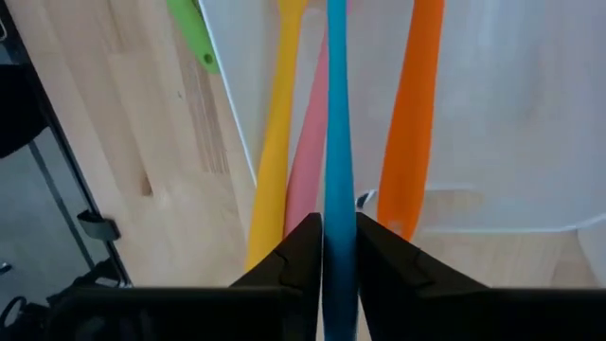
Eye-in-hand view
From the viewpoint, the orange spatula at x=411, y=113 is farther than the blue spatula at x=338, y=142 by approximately 25 millimetres.
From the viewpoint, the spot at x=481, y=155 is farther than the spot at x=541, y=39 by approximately 35 millimetres.
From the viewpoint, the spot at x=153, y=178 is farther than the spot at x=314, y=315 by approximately 203 millimetres.
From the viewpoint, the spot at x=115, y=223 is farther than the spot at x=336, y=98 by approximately 236 millimetres.
